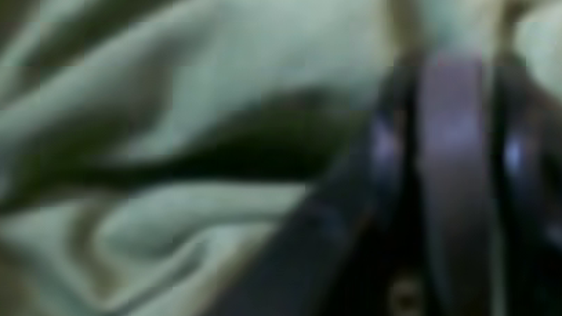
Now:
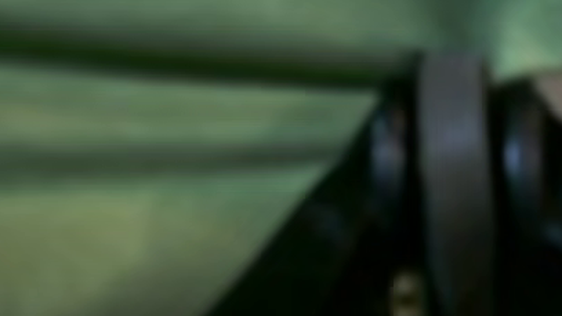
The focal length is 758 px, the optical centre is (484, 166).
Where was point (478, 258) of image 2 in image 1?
on the gripper
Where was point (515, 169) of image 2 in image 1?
on the gripper
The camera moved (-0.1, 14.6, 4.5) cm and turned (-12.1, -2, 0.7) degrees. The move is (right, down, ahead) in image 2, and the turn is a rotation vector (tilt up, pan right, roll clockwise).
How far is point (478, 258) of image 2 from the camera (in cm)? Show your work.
Same point in image 1: it moves with the camera, so can't triangulate
Depth by eye ≈ 9.3 cm
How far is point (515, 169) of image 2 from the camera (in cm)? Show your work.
Same point in image 1: it moves with the camera, so can't triangulate
Depth by eye ≈ 9.2 cm
